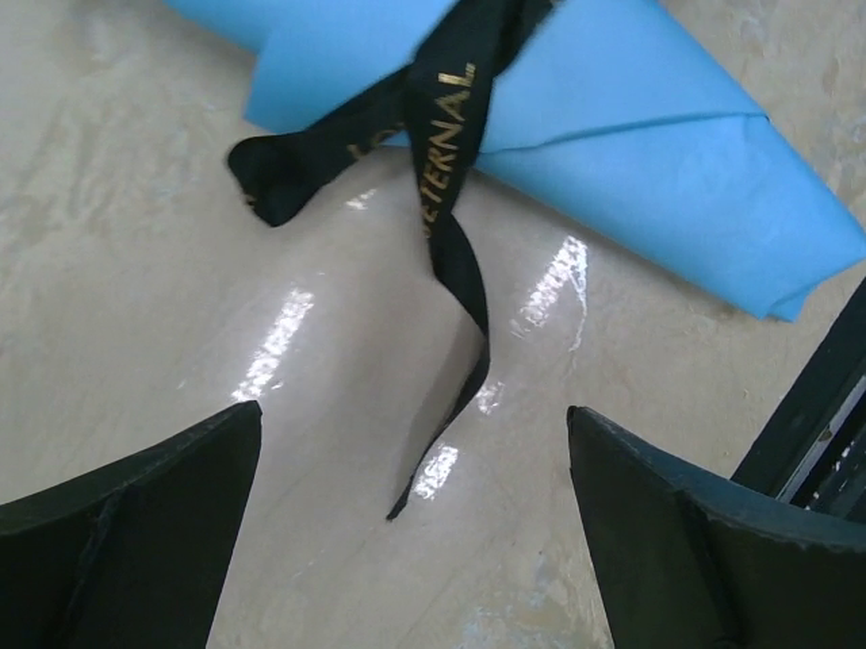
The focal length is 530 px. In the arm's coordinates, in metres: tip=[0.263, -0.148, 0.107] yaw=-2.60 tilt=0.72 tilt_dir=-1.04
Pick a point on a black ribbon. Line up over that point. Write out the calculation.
Black ribbon: at (435, 98)
Spot straight below the gripper: (419, 357)
Error right in the image ≈ 0.006 m
Error up in the image ≈ 0.093 m
Image right, in the arm's axes = (cos(yaw), sin(yaw)) = (cos(-2.60), sin(-2.60)) = (-0.857, -0.516)
Image up, in the arm's axes = (-sin(yaw), cos(yaw)) = (0.516, -0.857)
Move = error right · image right + error up · image up = 0.006 · (-0.857, -0.516) + 0.093 · (0.516, -0.857) = (0.043, -0.083) m
Goal = tip + move = (0.263, -0.148) + (0.043, -0.083) = (0.306, -0.231) m
Distance to move = √(0.043² + (-0.083)²) = 0.093 m
Lined up before the move (within 0.02 m)? 0.093 ≥ 0.02, so no
